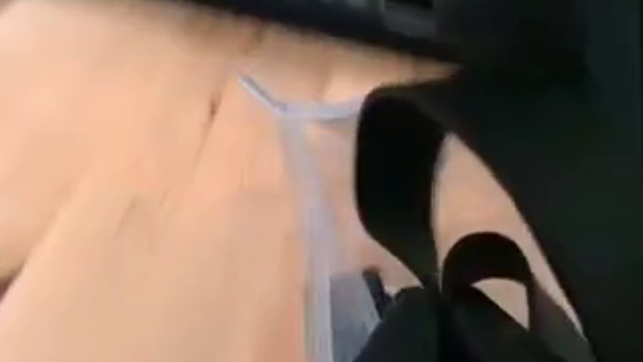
The camera is separated from the point at (121, 9) by 0.381 metres.
The point at (1, 86) lies at a distance from the point at (121, 9) of about 0.087 metres.
Of the point at (1, 86) and the point at (623, 127), the camera is farther from the point at (1, 86).
The depth of the point at (64, 74) is 0.334 metres.
The camera sees the point at (182, 59) at a depth of 0.357 metres.
The scene depth at the point at (112, 340) is 0.235 metres.
Measured point to point, the point at (182, 59) and the point at (623, 127) are 0.304 metres apart.
In camera coordinates, the point at (261, 153) has a depth of 0.315 metres.
